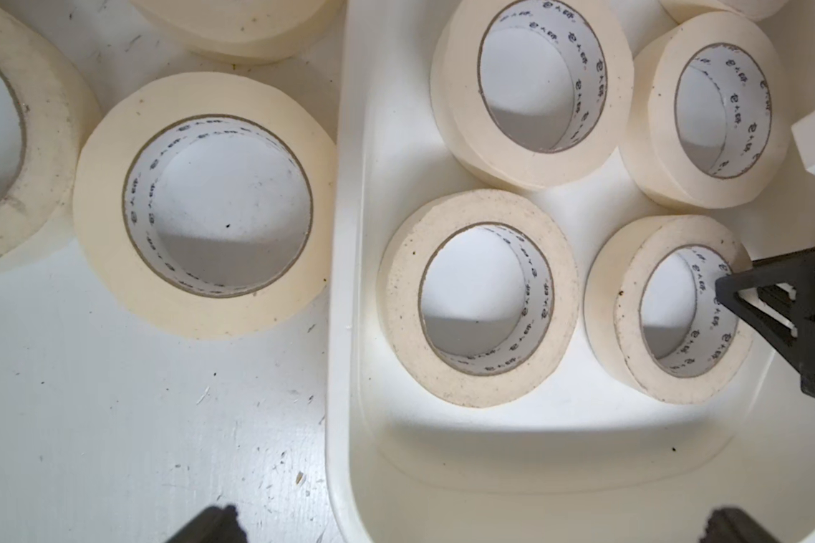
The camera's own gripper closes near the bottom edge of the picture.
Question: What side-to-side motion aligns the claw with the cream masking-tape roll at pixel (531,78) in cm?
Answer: right by 3.6 centimetres

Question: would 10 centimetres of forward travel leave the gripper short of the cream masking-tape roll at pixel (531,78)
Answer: yes

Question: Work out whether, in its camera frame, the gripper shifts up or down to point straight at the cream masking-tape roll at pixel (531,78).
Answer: up

